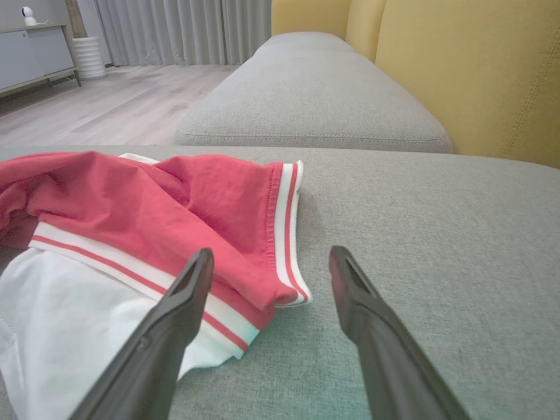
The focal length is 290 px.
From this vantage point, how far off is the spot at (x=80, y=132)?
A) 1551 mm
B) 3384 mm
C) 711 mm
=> A) 1551 mm
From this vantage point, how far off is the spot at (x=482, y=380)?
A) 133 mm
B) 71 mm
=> A) 133 mm
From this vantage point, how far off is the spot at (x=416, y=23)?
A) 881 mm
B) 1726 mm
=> A) 881 mm
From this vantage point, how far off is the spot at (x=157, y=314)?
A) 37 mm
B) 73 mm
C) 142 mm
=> B) 73 mm
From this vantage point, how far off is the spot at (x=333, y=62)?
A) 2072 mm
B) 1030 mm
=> B) 1030 mm
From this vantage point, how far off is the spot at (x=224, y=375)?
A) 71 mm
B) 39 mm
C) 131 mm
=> C) 131 mm
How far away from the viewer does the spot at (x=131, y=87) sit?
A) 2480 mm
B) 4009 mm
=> A) 2480 mm
